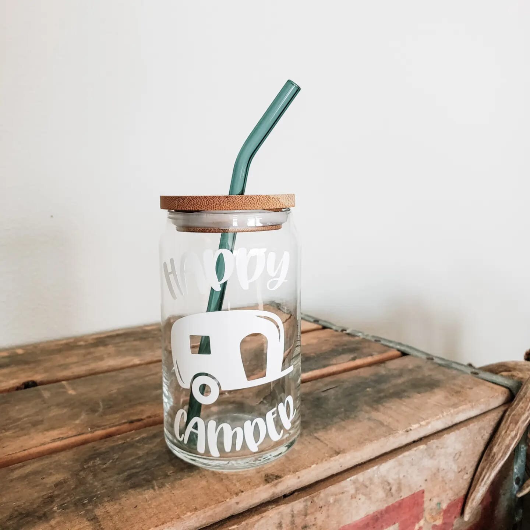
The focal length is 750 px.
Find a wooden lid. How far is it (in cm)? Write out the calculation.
Position in the image: (227, 202)
Endpoints: (160, 203), (293, 202)
Size in pixels = √((293 − 160)² + (203 − 202)²) = 133 px
True size ≈ 6.6 cm
Distance = focal length × true size / size in pixels = 750 × 6.6 / 133 = 37.2 cm
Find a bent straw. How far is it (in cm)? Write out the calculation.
Position in the image: (239, 191)
Endpoints: (186, 424), (289, 79)
Size in pixels = √((289 − 186)² + (424 − 79)²) = 360 px
True size ≈ 18.8 cm
Distance = focal length × true size / size in pixels = 750 × 18.8 / 360 = 39.2 cm
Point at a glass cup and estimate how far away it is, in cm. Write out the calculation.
Position in the image: (230, 331)
Endpoints: (232, 195), (232, 469)
Size in pixels = 469 − 195 = 274 px
True size ≈ 14.5 cm
Distance = focal length × true size / size in pixels = 750 × 14.5 / 274 = 39.7 cm
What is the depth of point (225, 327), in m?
0.380
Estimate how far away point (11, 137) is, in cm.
58.7
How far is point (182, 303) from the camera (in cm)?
40.7
